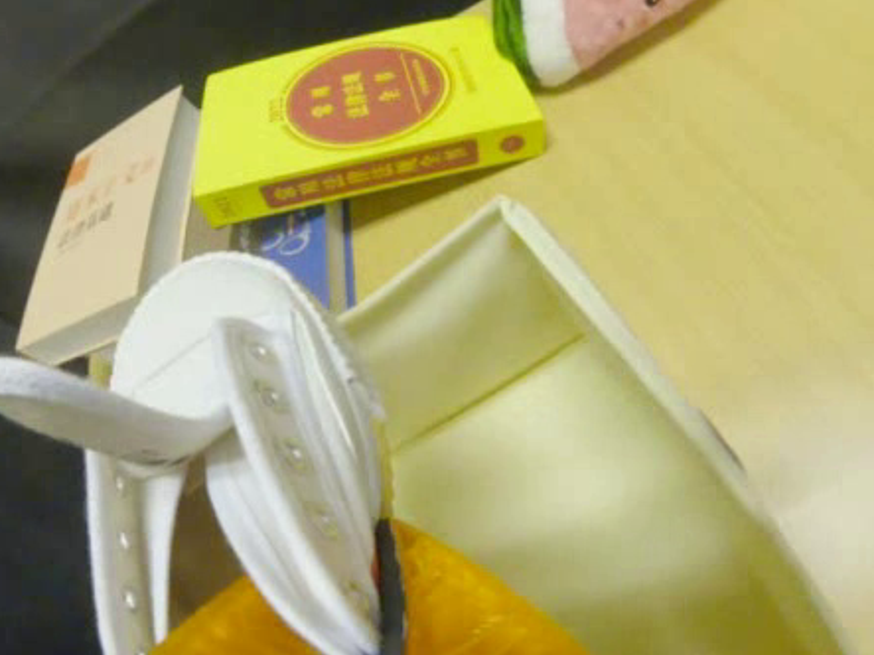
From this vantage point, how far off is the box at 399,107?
That's 47.8 cm.
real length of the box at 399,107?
26.6 cm, roughly.
